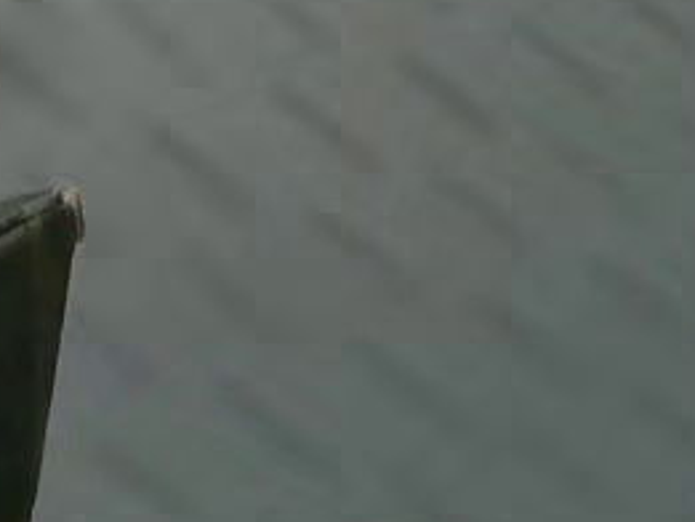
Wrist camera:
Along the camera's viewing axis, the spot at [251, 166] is 0.182 metres out.
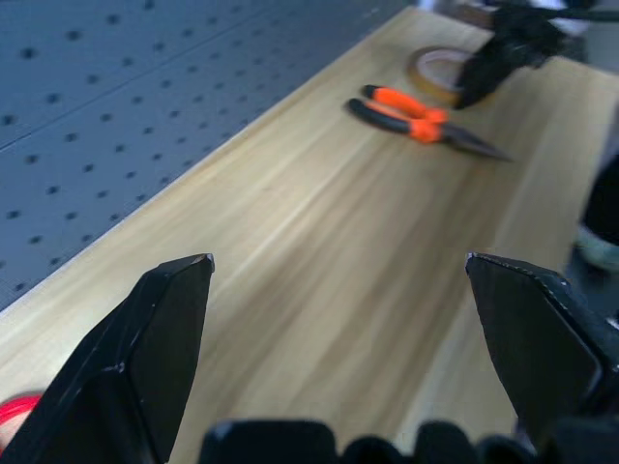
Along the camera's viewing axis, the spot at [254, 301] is 0.255 metres out.
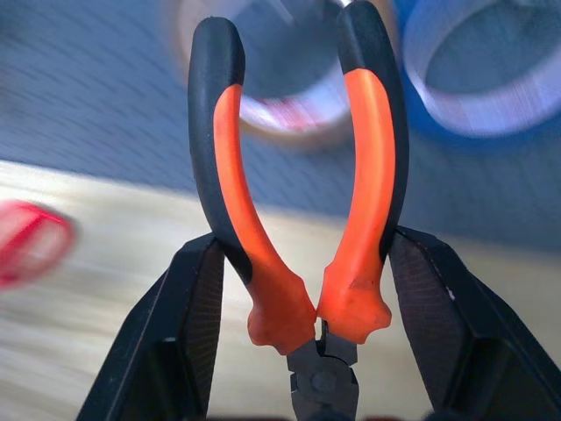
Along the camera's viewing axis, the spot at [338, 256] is 0.092 metres out.
